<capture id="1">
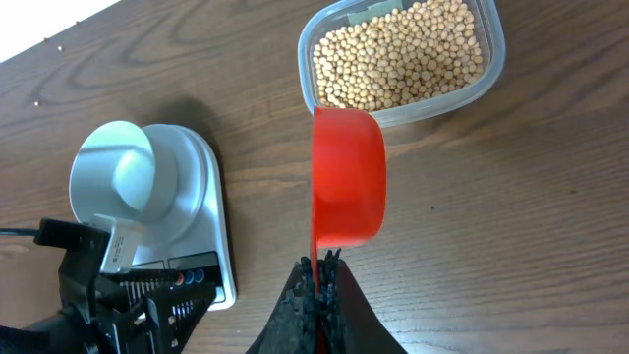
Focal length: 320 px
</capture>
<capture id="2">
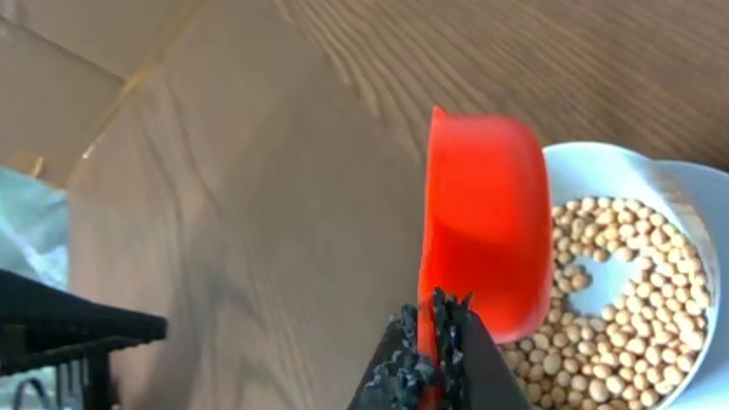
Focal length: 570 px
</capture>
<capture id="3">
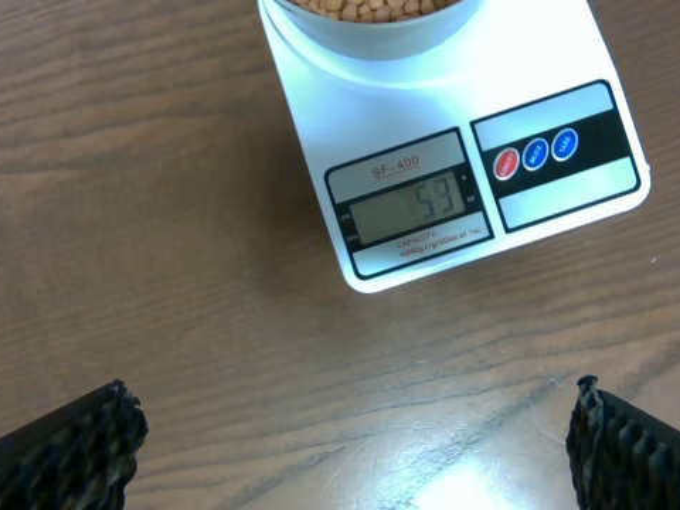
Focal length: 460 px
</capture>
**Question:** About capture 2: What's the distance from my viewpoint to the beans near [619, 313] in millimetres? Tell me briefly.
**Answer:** About 231mm from the camera.

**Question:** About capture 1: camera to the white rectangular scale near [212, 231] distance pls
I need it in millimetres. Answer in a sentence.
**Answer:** I'd estimate 346mm.

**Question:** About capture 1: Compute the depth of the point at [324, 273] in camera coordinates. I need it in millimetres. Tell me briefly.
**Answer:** Estimated at 88mm.

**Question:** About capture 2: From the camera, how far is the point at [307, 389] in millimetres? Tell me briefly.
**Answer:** 410mm, roughly.

